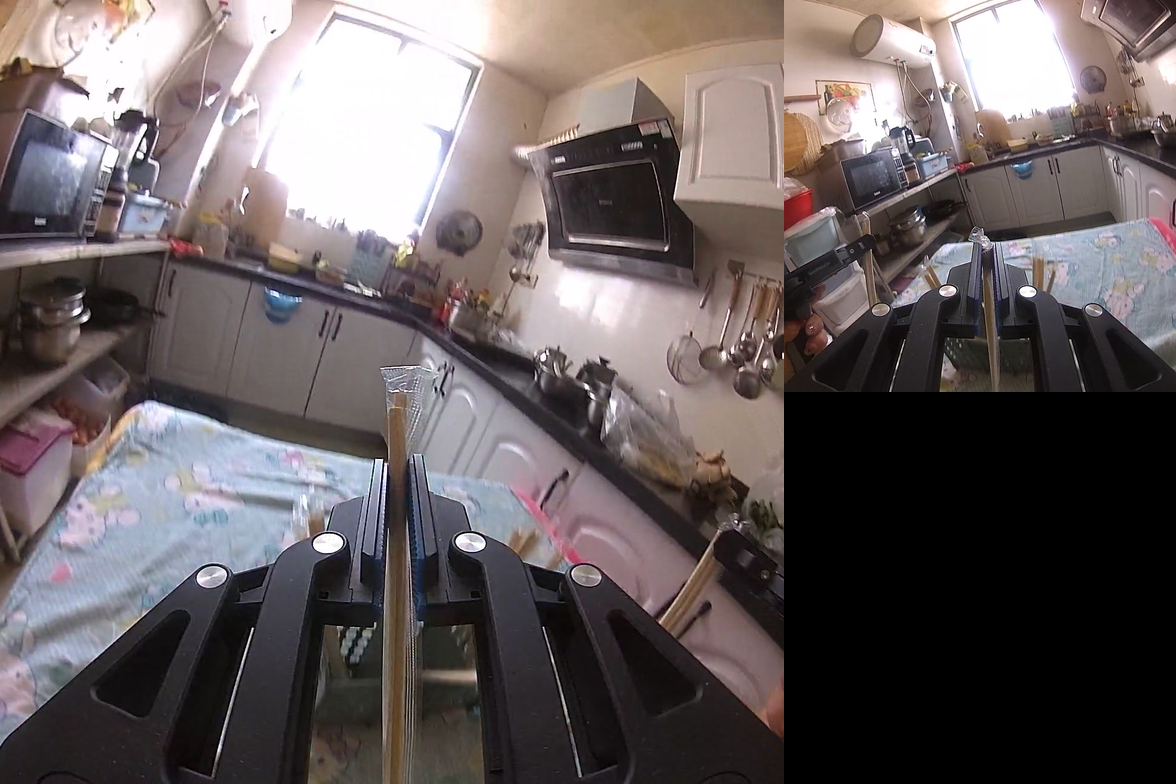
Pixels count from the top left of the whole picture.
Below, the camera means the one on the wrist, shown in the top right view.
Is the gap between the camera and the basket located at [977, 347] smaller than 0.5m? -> yes
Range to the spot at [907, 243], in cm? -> approximately 130.4cm
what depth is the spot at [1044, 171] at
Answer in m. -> approximately 1.707m
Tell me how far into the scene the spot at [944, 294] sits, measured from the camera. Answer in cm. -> approximately 7.8cm
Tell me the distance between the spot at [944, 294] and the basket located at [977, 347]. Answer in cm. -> approximately 25.2cm
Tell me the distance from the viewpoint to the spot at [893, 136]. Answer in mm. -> approximately 1388mm
